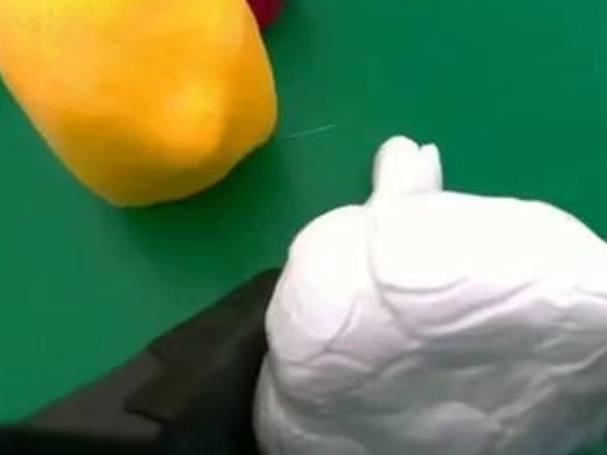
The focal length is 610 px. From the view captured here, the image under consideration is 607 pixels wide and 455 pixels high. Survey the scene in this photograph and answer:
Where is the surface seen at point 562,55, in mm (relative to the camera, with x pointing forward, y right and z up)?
(144, 64, 42)

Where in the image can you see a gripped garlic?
(452, 352)

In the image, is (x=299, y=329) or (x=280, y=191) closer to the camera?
(x=299, y=329)

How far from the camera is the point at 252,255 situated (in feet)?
0.424

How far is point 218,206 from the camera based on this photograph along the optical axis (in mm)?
134

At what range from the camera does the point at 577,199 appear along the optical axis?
12.8cm

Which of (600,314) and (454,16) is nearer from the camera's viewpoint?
(600,314)

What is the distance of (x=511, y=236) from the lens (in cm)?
7.8

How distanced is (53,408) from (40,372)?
0.066 meters

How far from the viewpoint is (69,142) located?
10.6 centimetres

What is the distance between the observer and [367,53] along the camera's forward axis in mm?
148

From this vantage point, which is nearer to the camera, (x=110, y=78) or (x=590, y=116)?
(x=110, y=78)

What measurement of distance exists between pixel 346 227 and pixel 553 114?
7.8cm

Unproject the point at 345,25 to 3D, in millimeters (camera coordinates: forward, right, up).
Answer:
(153, 11, 51)

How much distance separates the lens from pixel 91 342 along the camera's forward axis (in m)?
0.125

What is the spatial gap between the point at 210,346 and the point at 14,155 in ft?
0.306

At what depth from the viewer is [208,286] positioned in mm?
127

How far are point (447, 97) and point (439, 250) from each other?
0.075 m
